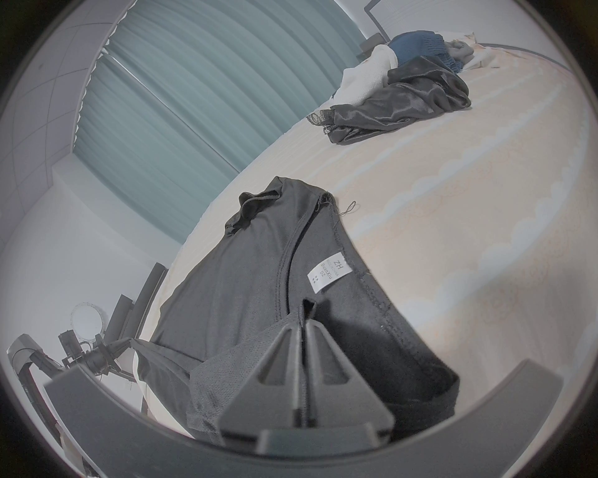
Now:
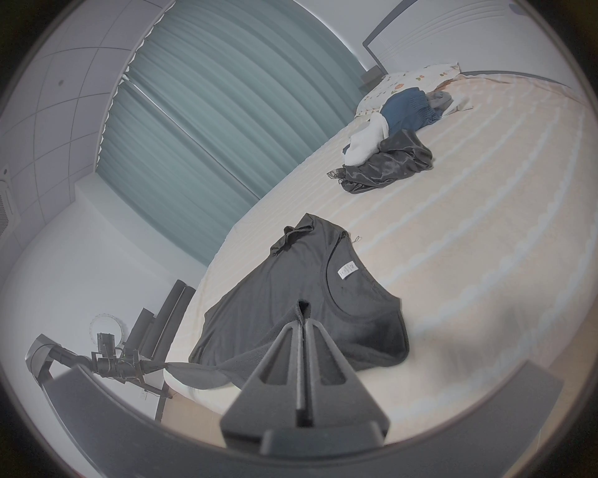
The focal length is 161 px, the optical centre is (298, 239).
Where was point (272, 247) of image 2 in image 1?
[226, 225]
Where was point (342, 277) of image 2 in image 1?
[315, 289]
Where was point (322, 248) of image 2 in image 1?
[288, 225]
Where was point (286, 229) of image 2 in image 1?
[242, 196]
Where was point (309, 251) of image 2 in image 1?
[269, 230]
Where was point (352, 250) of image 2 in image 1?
[340, 228]
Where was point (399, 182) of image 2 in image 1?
[421, 123]
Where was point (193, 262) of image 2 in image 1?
[173, 244]
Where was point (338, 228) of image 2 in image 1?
[317, 191]
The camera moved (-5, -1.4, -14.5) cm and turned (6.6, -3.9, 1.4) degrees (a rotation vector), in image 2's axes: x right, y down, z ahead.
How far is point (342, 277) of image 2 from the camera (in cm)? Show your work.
Same point in image 1: (315, 289)
Lens distortion: small
With the camera's turn undone = (315, 289) rotated by (-6.6, 3.9, -1.4) degrees = (329, 310)
Disparity in y = 310 - 277 = 33 px
Pixels from centre = 310 - 239 = 71 px
Depth = (focal length * move down - pixels from centre * move ahead) / disparity = (161 * (-1.4) - 71 * (-14.5)) / 33 = (-225.4 - (-1029.5)) / 33 = 804.1 / 33 = 24.4 cm
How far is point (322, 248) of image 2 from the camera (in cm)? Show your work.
Same point in image 1: (288, 225)
Lens distortion: small
With the camera's turn undone = (288, 225) rotated by (-6.6, 3.9, -1.4) degrees = (299, 244)
Disparity in x = 299 - 322 = -23 px
Pixels from centre = 299 - 298 = 1 px
Depth = (focal length * move right - pixels from centre * move ahead) / disparity = (161 * (-5) - 1 * (-14.5)) / (-23) = (-805 - (-14.5)) / (-23) = -790.5 / (-23) = 34.4 cm
